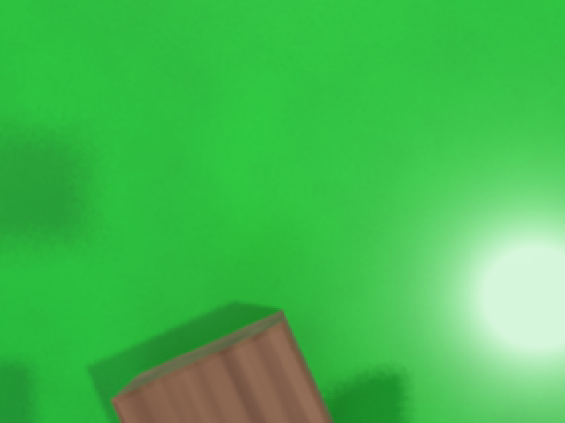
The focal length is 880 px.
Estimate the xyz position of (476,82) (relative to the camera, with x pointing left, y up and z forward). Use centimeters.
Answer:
(-4.8, 3.2, 21.4)

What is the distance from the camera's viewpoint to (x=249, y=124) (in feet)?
0.70

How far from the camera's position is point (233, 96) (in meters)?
0.21

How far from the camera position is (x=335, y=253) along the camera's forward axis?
212 millimetres

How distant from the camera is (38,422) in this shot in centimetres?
21.0

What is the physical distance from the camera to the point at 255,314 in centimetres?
21.1

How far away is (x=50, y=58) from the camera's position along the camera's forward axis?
0.701 feet

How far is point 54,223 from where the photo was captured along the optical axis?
0.21 m

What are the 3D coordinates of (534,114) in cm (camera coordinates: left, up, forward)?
(-6.2, 2.4, 21.4)

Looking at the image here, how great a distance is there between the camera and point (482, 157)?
213 millimetres

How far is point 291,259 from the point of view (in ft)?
0.69
